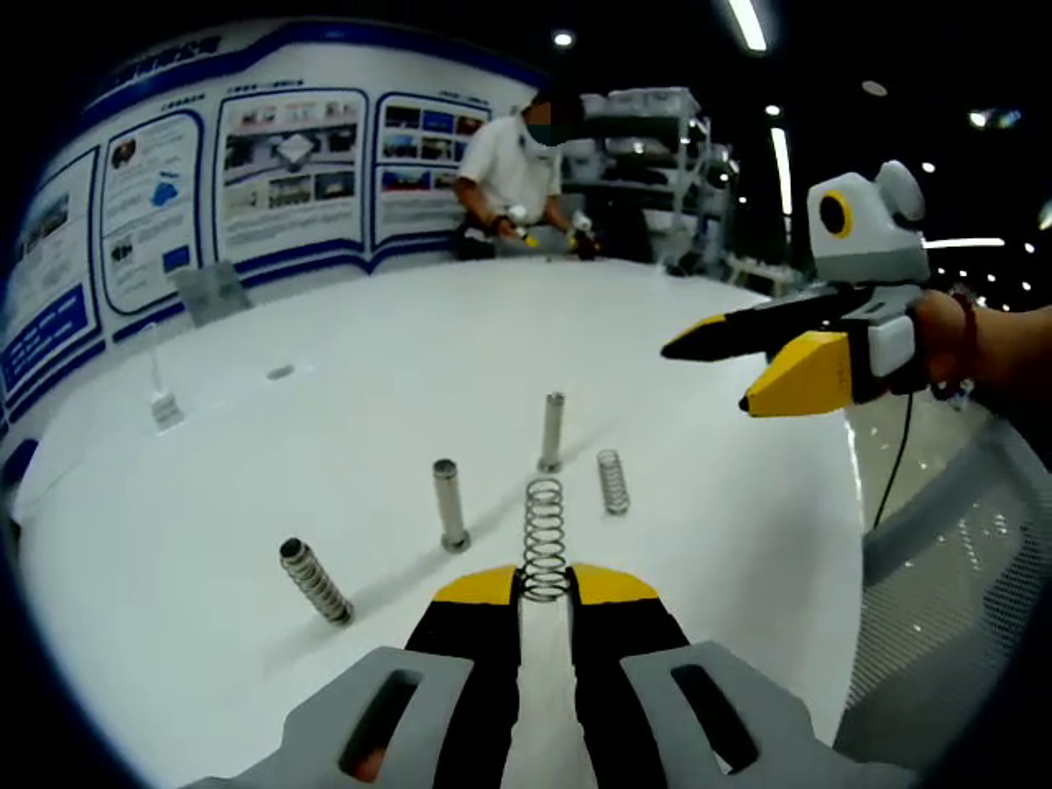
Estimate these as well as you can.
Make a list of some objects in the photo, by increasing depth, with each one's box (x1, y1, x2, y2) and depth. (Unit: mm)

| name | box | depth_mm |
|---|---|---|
| metal pin with spring | [432, 459, 470, 554] | 178 |
| metal pin with spring | [538, 391, 565, 473] | 243 |

